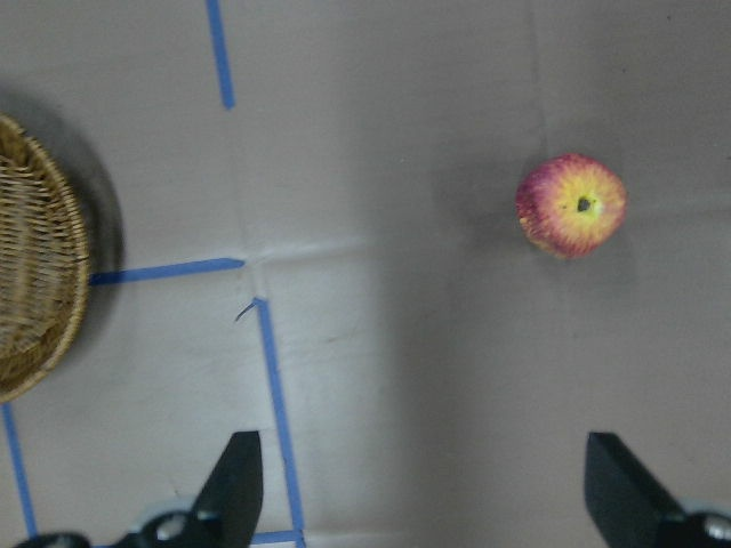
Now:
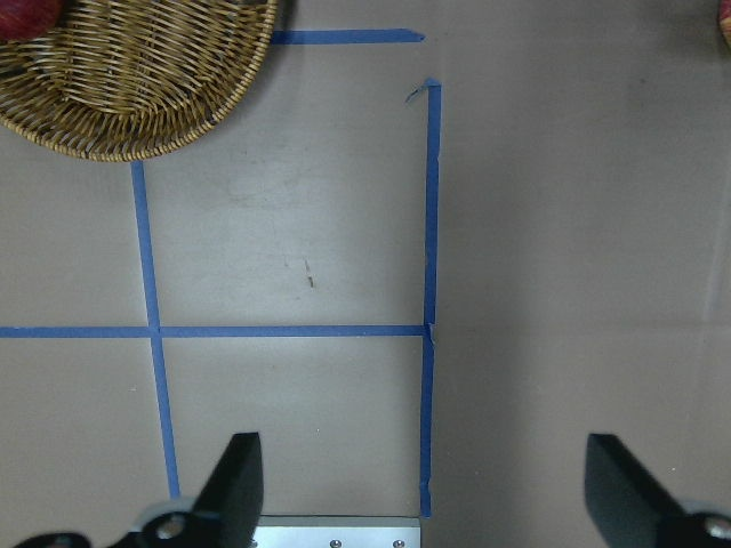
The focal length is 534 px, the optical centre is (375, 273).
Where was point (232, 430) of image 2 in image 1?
out of view
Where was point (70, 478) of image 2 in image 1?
out of view
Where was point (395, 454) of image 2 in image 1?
out of view
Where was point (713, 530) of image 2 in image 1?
on the gripper
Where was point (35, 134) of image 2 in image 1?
out of view
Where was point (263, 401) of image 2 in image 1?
out of view
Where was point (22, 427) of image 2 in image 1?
out of view
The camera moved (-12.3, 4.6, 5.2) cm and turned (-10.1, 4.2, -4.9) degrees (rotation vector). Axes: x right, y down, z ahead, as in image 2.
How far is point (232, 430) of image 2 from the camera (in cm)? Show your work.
In image 1: out of view, so can't triangulate
Depth ≈ 49.0 cm
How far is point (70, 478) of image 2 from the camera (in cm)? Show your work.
In image 1: out of view, so can't triangulate
Depth ≈ 50.6 cm
